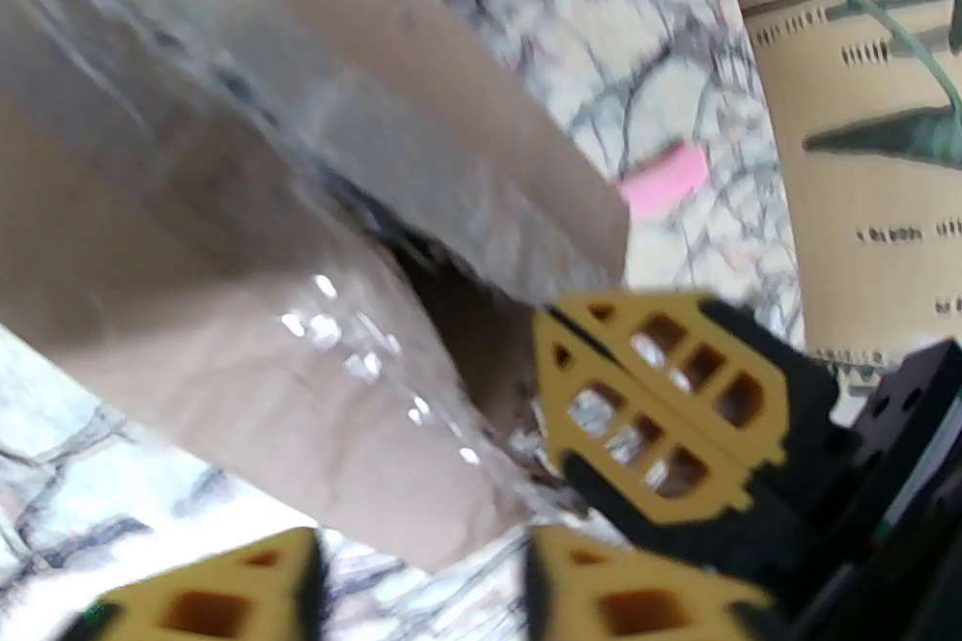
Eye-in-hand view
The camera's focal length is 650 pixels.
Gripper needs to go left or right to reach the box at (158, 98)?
Left
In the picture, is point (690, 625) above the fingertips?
No
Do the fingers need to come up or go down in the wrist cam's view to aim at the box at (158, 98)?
Up
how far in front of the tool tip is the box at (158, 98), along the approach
Approximately 5.6 centimetres
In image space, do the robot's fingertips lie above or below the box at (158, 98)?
Below
